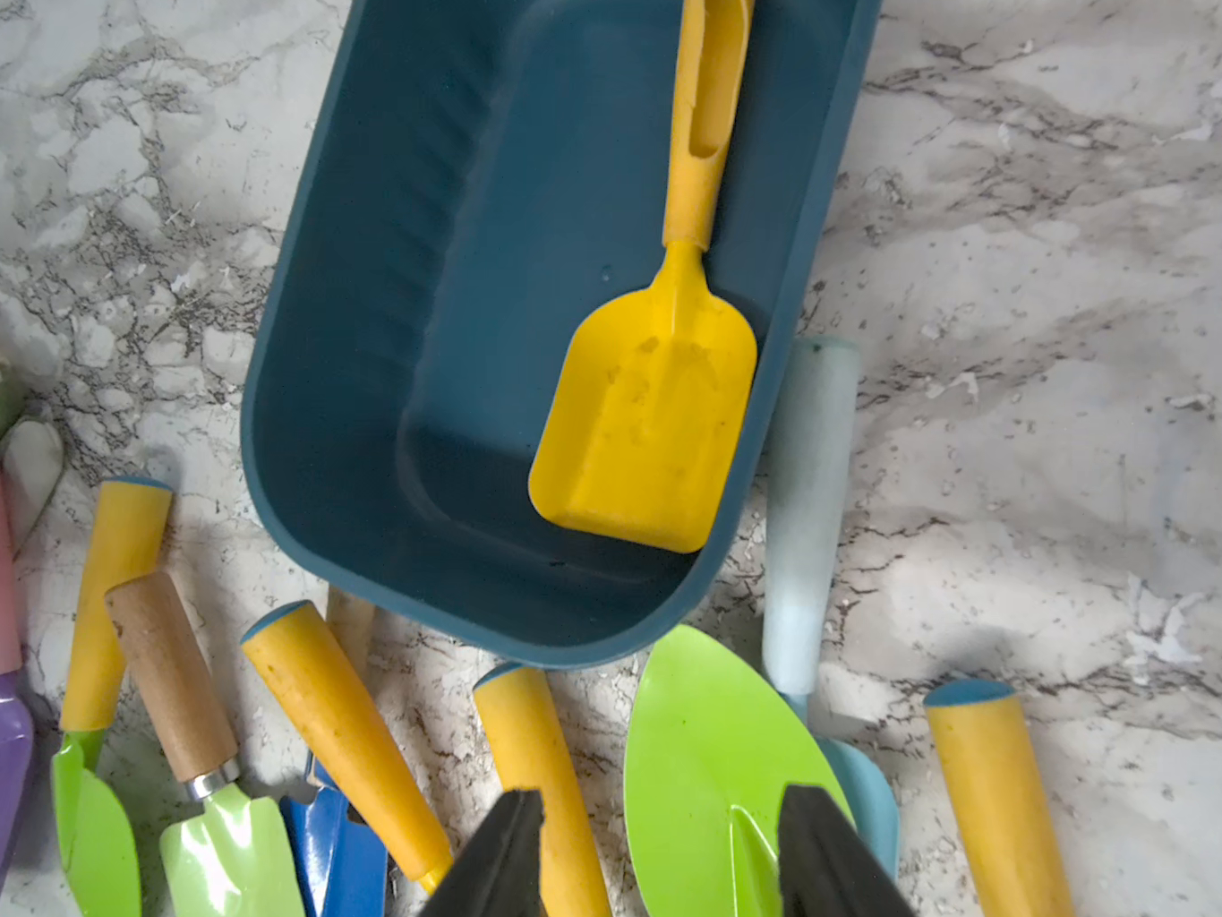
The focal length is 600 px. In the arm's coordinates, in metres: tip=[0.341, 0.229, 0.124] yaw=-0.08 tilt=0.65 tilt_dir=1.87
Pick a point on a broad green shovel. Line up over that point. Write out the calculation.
Broad green shovel: at (710, 744)
Where the gripper would land: (730, 706)
Error right in the picture ≈ -0.007 m
Error up in the picture ≈ -0.012 m
Picture right, in the arm's axes = (cos(yaw), sin(yaw)) = (cos(-0.08), sin(-0.08)) = (0.997, -0.080)
Picture up, in the arm's axes = (-sin(yaw), cos(yaw)) = (0.080, 0.997)
Move = error right × picture right + error up × picture up = -0.007 × (0.997, -0.080) + (-0.012) × (0.080, 0.997) = (-0.008, -0.011) m
New position = tip + move = (0.341, 0.229) + (-0.008, -0.011) = (0.333, 0.218) m
Length of the move = √((-0.008)² + (-0.011)²) = 0.014 m
Lined up before moving (within 0.02 m)? 0.014 < 0.02, so yes
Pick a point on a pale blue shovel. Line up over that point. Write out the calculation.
Pale blue shovel: at (808, 511)
Where the gripper would land: (730, 706)
Error right in the picture ≈ 0.025 m
Error up in the picture ≈ 0.055 m
Picture right, in the arm's axes = (cos(yaw), sin(yaw)) = (cos(-0.08), sin(-0.08)) = (0.997, -0.080)
Picture up, in the arm's axes = (-sin(yaw), cos(yaw)) = (0.080, 0.997)
Move = error right × picture right + error up × picture up = 0.025 × (0.997, -0.080) + 0.055 × (0.080, 0.997) = (0.029, 0.053) m
New position = tip + move = (0.341, 0.229) + (0.029, 0.053) = (0.370, 0.282) m
Length of the move = √(0.029² + 0.053²) = 0.060 m
Lined up before moving (within 0.02 m)? 0.060 ≥ 0.02, so no
